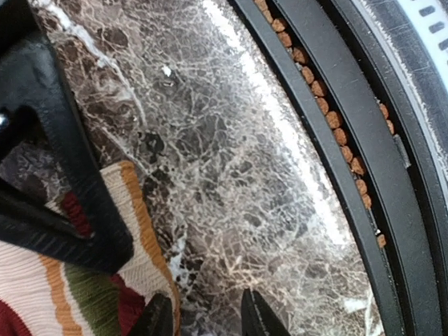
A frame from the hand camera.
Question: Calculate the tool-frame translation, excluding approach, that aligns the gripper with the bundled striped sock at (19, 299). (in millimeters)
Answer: 103 millimeters left / 31 millimeters down

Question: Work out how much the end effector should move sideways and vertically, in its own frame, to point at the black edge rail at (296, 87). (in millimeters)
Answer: 39 millimeters right / 69 millimeters up

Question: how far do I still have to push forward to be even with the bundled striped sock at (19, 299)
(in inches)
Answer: 0.4 inches

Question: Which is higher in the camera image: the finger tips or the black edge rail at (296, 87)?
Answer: the black edge rail at (296, 87)

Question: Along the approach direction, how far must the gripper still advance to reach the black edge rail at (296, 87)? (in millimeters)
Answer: 54 millimeters

